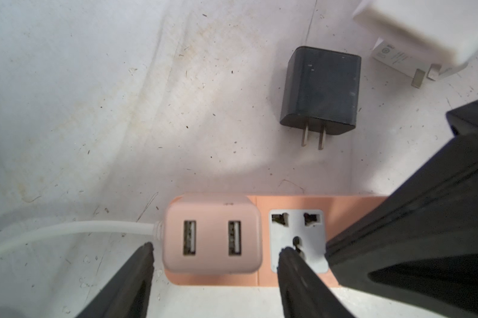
how far forward must the claw go to be level with the peach power strip
The peach power strip lies ahead of the gripper tips, along the gripper axis, by 3.1 cm.
Camera view: the peach power strip left or right of the gripper?
From the hand's current position, the peach power strip is to the right.
